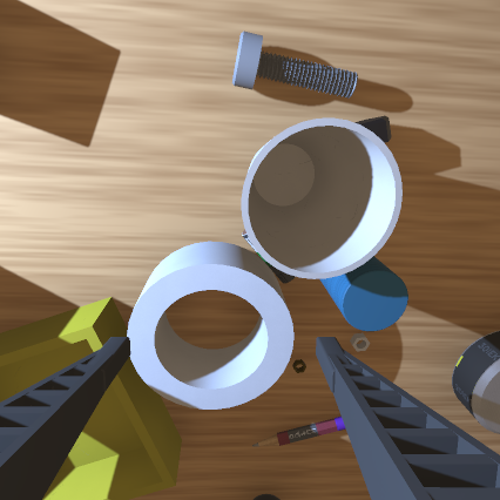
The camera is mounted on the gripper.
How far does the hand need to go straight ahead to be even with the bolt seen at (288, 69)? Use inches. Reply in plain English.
Counting only the direction the gripper points, the bolt seen at (288, 69) is ahead of the jaw tips by 3 in.

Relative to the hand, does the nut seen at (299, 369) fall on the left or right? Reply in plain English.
Measured against the claw, the nut seen at (299, 369) lies right.

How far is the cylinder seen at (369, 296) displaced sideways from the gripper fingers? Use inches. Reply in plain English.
Measured sideways from the fingers, the position of the cylinder seen at (369, 296) is 3 in right.

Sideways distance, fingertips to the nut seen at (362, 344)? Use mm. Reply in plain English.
Seen from the wrist camera, the nut seen at (362, 344) is offset from the fingertips by 107 mm right.

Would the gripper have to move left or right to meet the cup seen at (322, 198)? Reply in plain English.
To center on the cup seen at (322, 198), the arm must translate right.

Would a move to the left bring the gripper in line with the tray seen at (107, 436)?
yep

